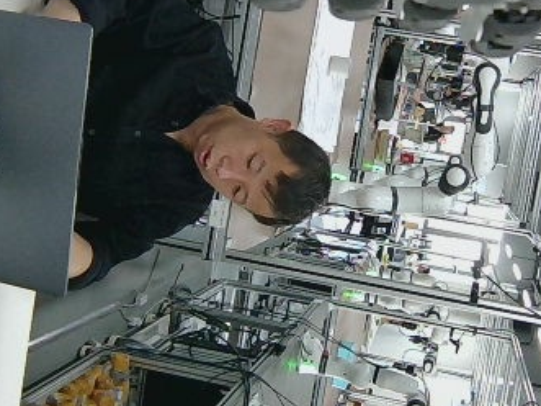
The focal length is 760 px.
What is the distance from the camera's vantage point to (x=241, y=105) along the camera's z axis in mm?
1307

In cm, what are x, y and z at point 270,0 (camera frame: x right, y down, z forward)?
(0.0, -3.4, 12.8)

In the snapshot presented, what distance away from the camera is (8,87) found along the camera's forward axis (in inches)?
35.62

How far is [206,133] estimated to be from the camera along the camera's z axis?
1194mm

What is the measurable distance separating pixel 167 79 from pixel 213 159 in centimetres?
14.6

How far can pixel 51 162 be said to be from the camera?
2.982 ft

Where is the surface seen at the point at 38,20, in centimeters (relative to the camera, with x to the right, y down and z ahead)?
(-26.1, -20.7, 88.5)

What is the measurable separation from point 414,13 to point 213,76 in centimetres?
110.4

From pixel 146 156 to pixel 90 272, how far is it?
194mm

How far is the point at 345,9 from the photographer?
143 millimetres

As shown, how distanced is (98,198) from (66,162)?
0.303 m

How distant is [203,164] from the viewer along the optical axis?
118.5 centimetres

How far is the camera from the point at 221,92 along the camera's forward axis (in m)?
1.261

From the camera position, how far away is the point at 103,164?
1.189 meters

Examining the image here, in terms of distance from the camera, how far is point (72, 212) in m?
0.917

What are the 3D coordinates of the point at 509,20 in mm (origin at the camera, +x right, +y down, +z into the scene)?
(56, -43, 173)
